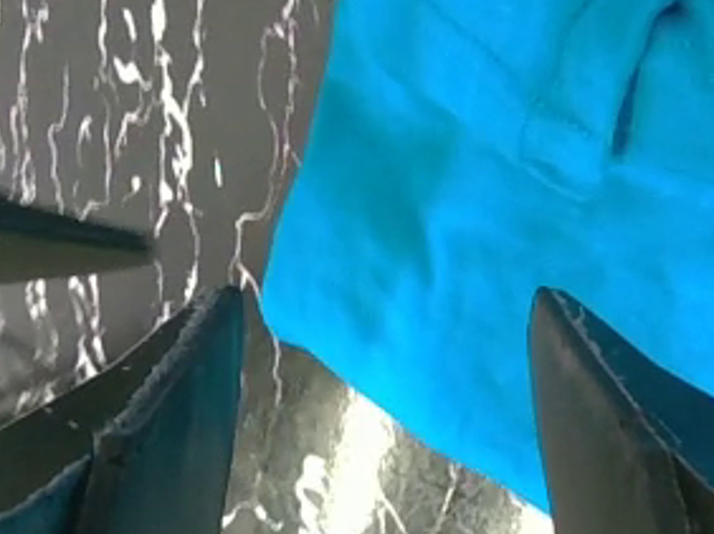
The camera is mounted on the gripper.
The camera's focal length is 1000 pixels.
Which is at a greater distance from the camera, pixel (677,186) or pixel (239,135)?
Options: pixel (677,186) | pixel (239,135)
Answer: pixel (239,135)
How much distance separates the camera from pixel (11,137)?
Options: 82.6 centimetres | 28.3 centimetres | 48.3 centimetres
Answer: 48.3 centimetres
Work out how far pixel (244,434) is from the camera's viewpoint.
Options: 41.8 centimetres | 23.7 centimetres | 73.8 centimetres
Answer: 41.8 centimetres
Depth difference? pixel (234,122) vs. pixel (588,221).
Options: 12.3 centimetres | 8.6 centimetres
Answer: 12.3 centimetres
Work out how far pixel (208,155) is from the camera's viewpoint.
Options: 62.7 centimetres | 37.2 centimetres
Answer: 37.2 centimetres
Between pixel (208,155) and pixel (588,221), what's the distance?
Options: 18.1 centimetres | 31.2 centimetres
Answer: 18.1 centimetres
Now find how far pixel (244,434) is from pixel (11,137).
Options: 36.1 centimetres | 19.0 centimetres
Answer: 19.0 centimetres
